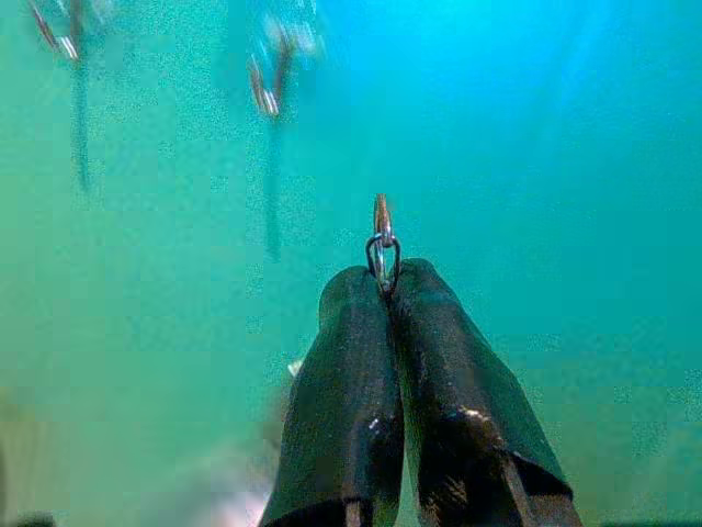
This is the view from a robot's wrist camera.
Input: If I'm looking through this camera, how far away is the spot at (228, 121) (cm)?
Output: 16.8 cm
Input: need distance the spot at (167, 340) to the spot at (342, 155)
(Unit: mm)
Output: 114 mm
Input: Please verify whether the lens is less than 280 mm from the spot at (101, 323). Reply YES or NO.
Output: YES
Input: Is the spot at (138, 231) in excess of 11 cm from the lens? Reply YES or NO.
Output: YES
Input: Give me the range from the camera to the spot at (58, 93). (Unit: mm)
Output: 191 mm
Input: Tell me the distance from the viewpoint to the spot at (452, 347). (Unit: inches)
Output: 2.7 in
